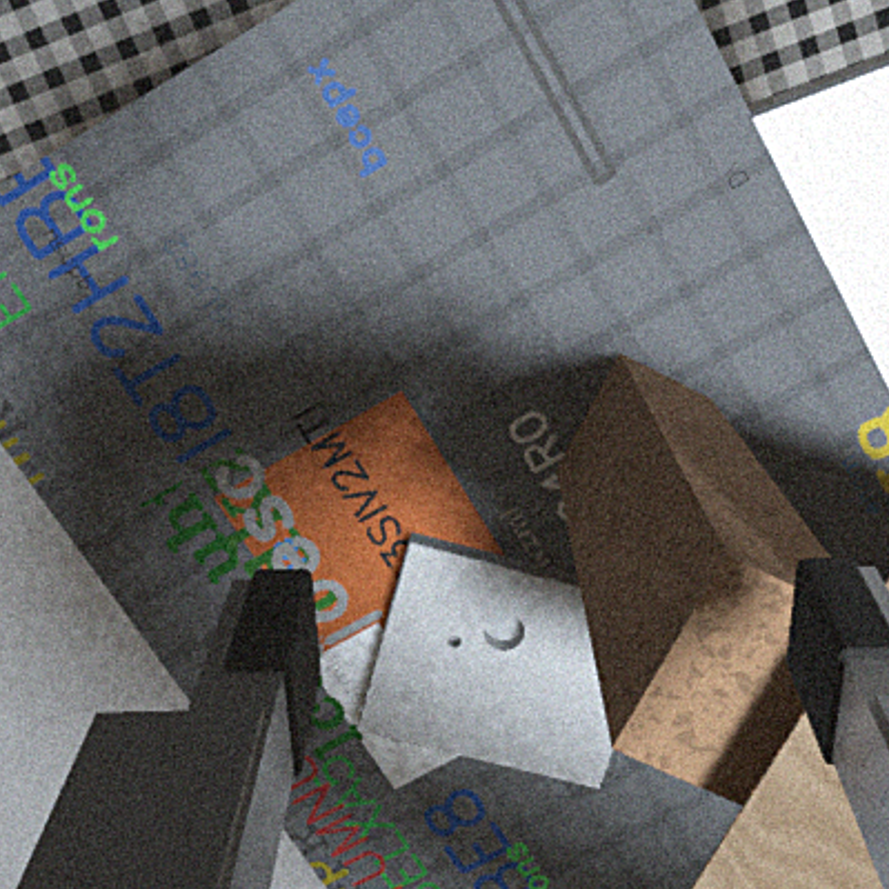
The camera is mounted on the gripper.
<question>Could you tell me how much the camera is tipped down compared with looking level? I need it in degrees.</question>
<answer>72</answer>
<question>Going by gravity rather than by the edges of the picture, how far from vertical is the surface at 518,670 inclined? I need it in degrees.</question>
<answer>90</answer>
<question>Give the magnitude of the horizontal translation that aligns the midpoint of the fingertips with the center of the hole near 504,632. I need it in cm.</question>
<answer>10.2</answer>
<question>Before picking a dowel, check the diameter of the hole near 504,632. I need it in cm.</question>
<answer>1.4</answer>
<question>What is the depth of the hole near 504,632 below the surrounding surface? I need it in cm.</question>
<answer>0.8</answer>
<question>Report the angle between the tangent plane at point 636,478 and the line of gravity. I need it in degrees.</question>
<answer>0</answer>
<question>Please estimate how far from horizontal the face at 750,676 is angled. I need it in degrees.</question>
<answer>0</answer>
